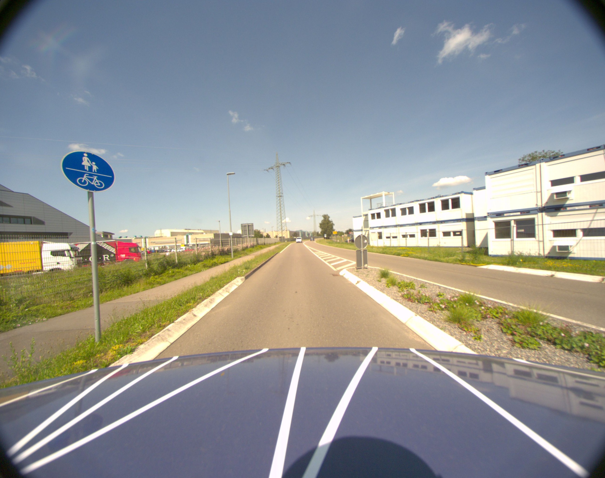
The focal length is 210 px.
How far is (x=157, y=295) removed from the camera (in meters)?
7.38

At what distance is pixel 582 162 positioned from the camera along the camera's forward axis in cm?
1069

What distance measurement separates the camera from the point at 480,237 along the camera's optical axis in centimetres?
1951

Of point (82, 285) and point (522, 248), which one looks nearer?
point (82, 285)

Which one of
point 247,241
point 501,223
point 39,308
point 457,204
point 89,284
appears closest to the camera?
point 39,308

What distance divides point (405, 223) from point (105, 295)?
27.7 metres

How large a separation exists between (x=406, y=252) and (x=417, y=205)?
1327 centimetres

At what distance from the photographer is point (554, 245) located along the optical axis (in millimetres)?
11501

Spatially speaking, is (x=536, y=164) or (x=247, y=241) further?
(x=247, y=241)

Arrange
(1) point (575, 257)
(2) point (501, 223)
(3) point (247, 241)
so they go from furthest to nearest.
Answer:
(3) point (247, 241) → (2) point (501, 223) → (1) point (575, 257)

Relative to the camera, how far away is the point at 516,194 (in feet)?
42.1

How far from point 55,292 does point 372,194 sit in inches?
1406

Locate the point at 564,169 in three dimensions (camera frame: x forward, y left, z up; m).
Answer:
(11.19, -13.76, 3.78)

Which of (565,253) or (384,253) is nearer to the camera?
(565,253)

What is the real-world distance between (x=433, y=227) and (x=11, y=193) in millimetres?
91350

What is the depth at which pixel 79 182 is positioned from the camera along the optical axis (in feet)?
10.0

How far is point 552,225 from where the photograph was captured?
38.4 ft

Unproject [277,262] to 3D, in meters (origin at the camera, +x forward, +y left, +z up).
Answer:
(15.27, 1.89, -1.51)

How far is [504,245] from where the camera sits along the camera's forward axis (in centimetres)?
1352

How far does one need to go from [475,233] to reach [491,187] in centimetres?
1011

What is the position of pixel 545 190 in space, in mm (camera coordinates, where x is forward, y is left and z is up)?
(11808, -13433, 2819)

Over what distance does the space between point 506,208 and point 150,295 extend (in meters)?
19.4

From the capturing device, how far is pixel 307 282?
25.9 feet
